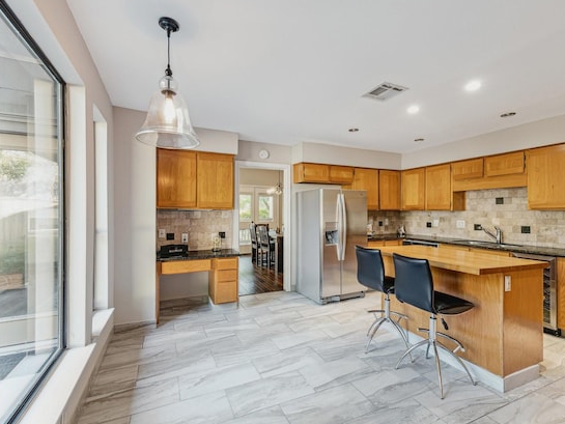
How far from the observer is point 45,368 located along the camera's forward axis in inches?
70.4

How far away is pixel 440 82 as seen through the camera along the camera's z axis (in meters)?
2.55

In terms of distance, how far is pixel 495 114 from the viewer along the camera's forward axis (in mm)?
3350

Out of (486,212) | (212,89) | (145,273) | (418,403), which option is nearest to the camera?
(418,403)

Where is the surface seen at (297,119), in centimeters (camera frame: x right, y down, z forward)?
(19, -118, 364)

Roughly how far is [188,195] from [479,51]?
3.46 meters

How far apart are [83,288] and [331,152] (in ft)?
13.0

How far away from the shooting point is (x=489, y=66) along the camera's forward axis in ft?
7.42

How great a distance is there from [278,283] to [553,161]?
14.5 ft

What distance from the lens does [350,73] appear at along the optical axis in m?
2.43

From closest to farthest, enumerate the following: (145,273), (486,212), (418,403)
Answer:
(418,403) → (145,273) → (486,212)

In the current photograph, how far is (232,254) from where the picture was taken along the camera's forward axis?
3.98 meters

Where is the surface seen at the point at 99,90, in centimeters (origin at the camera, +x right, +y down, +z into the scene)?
(-163, -108, 257)

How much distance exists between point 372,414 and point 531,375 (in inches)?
56.3

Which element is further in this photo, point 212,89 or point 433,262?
point 212,89

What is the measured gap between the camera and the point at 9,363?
143 centimetres

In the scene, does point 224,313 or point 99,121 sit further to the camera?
point 224,313

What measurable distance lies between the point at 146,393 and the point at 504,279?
2841mm

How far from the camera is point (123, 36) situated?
1.98 m

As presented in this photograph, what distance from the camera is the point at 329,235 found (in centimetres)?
436

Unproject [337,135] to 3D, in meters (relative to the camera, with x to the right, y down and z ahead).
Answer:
(0.85, -1.18, 4.36)

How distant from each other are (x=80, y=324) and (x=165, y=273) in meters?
1.51

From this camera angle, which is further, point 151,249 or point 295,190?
point 295,190
